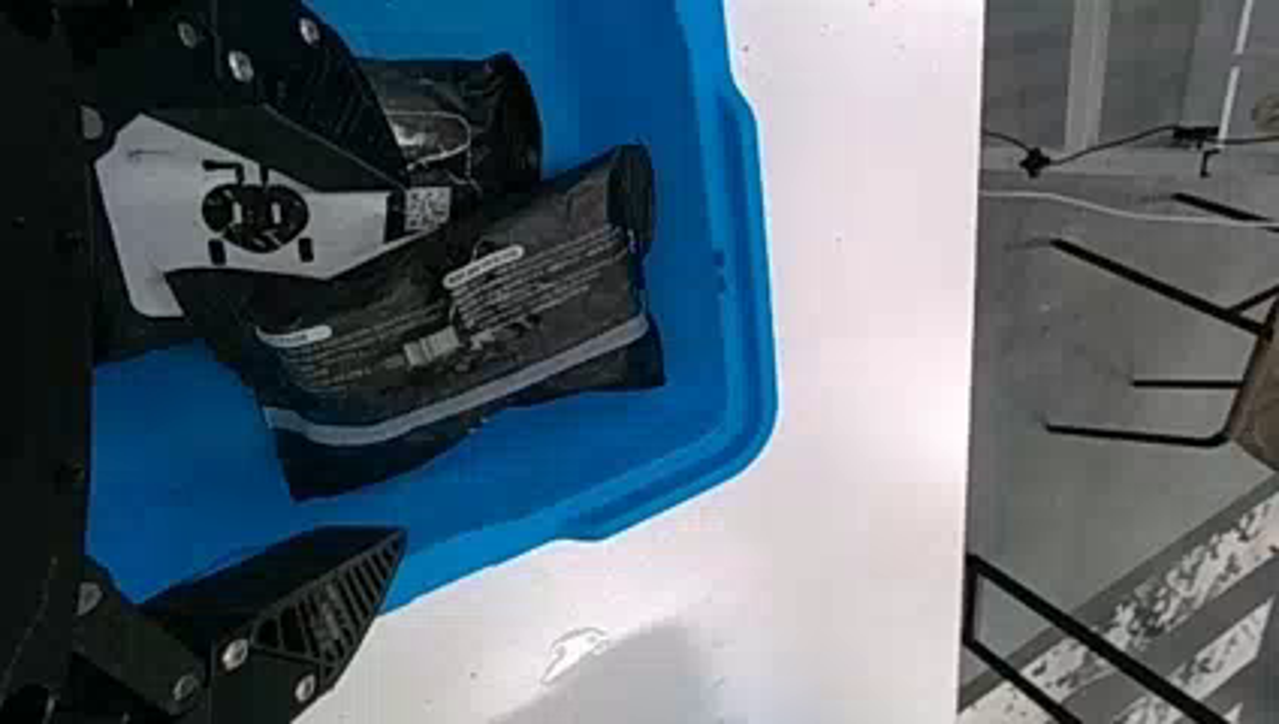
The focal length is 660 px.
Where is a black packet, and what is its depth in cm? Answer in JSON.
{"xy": [490, 321], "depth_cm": 18.7}
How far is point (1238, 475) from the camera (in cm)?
253.7
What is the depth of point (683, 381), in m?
0.24
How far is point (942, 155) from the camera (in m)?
0.33
